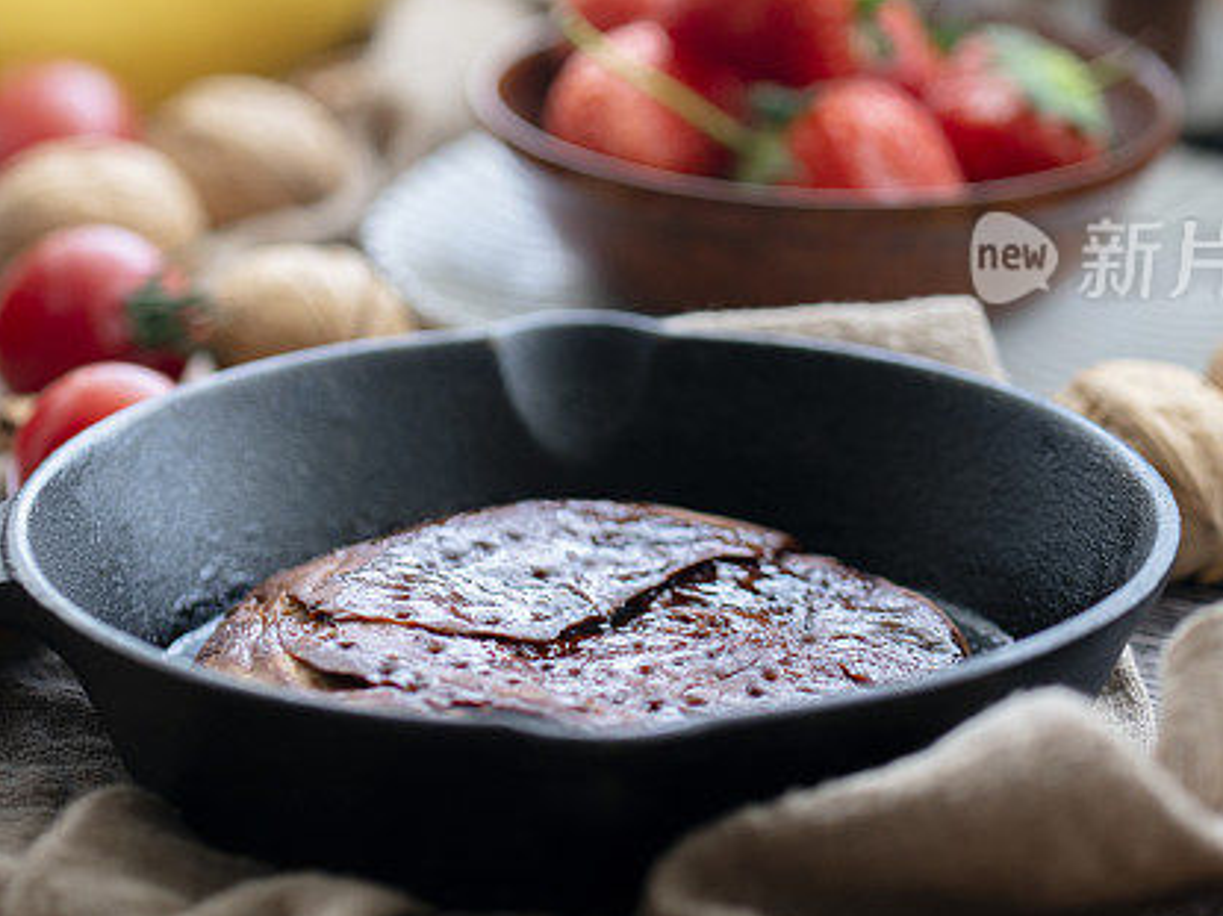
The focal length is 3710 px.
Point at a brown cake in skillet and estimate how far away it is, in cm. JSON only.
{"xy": [582, 619], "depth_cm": 49.5}
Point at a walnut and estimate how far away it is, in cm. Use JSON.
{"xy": [83, 198], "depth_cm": 68.4}
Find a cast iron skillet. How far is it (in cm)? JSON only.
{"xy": [375, 475], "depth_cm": 54.4}
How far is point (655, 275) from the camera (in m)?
0.640
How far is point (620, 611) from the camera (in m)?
0.499
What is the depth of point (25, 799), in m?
0.503
